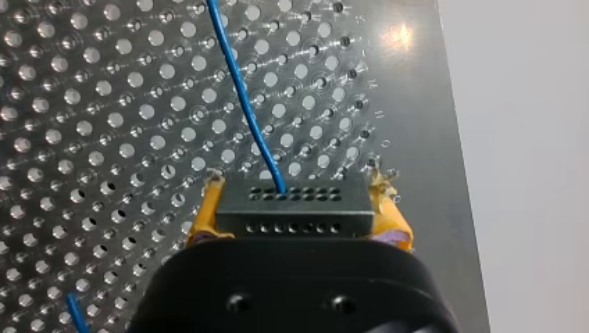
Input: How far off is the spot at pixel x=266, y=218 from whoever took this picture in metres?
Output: 0.118
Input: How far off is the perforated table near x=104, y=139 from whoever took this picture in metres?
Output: 0.260
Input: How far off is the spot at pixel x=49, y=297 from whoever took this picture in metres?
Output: 0.283
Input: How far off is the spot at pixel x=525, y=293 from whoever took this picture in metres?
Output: 0.323
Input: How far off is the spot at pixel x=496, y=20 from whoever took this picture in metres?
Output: 0.270
